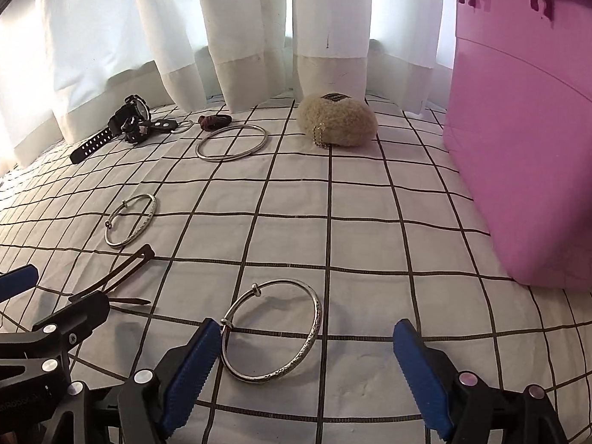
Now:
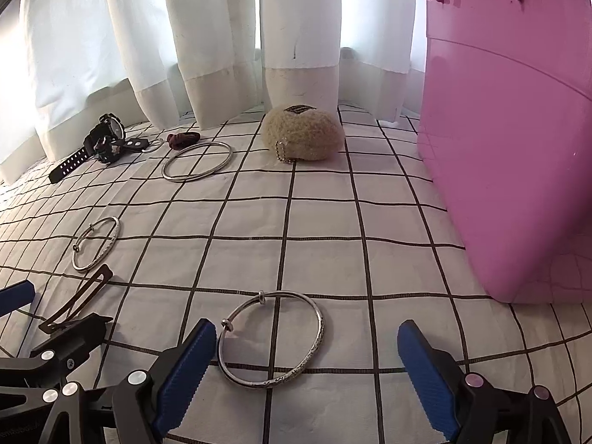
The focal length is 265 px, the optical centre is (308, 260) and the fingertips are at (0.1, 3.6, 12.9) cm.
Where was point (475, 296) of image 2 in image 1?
[499, 277]
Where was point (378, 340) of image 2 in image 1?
[419, 312]
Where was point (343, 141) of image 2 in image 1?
[376, 130]
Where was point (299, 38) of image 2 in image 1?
[332, 29]
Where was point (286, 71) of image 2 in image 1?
[317, 60]
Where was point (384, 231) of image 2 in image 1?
[418, 215]
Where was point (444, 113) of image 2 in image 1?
[471, 109]
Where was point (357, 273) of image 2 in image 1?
[397, 251]
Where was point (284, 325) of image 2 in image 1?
[335, 296]
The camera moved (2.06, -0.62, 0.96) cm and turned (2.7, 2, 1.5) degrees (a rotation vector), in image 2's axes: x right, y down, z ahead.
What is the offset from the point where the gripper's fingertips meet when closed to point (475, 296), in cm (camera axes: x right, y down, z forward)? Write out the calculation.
Same point in image 1: (499, 277)
Lens distortion: too large to triangulate
Depth by eye ≈ 12.9 cm
Right of the camera ≈ 9.6 cm
Down from the camera ≈ 2.1 cm
Offset = (right, down, depth) − fingertips = (9.6, 2.1, 12.9) − (0.1, 3.6, 12.9) = (9.5, -1.5, 0.0) cm
Between the fingers? no
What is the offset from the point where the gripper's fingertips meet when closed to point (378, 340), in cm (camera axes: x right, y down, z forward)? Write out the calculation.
Same point in image 1: (419, 312)
Lens distortion: too large to triangulate
Depth by eye ≈ 11.6 cm
Right of the camera ≈ 3.3 cm
Down from the camera ≈ 3.7 cm
Offset = (right, down, depth) − fingertips = (3.3, 3.7, 11.6) − (0.1, 3.6, 12.9) = (3.2, 0.1, -1.3) cm
Between the fingers? maybe
